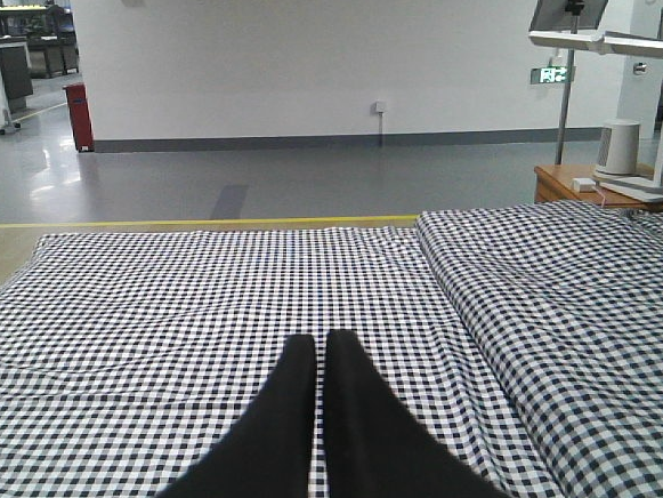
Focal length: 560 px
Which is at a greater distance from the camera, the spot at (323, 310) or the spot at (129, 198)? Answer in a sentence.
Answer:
Depth comparison of the spot at (323, 310) and the spot at (129, 198): the farther is the spot at (129, 198).
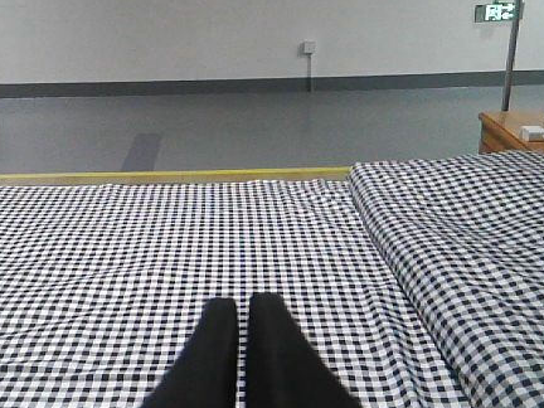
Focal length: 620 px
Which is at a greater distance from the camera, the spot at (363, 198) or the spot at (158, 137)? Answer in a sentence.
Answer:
Depth comparison of the spot at (363, 198) and the spot at (158, 137): the farther is the spot at (158, 137).
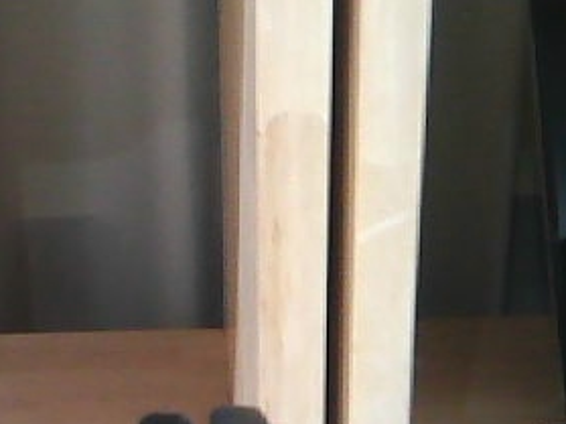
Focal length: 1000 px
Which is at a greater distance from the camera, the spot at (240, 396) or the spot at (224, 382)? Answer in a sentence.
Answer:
Depth comparison of the spot at (240, 396) and the spot at (224, 382): the farther is the spot at (224, 382).
